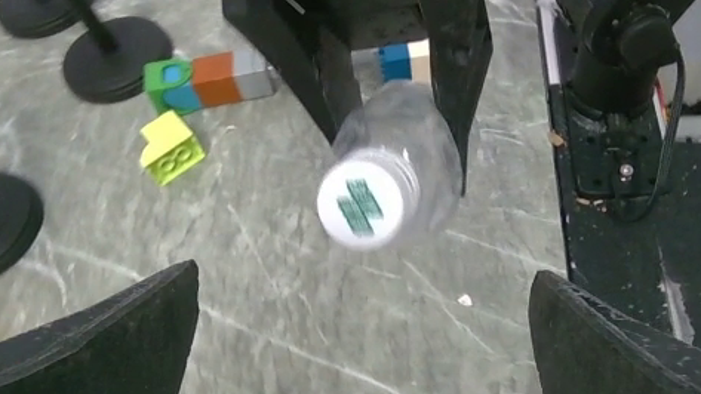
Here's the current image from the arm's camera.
Query: To bring the white cap at (366, 199) to the yellow-green block at (172, 150), is the motion to the right or to the left in the image?
Result: Left
Query: Looking at the gripper camera image, is the yellow-green block at (172, 150) wider than 8 cm?
Result: No
Query: To get the yellow-green block at (172, 150) over to the white cap at (366, 199), would it have to move closer to the camera or farther from the camera?
Result: Closer
